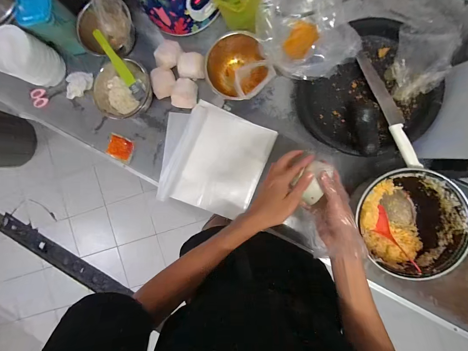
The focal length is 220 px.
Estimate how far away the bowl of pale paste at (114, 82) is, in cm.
64.8
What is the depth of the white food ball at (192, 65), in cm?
62.0
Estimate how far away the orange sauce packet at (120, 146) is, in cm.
68.4
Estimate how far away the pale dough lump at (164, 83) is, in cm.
64.0
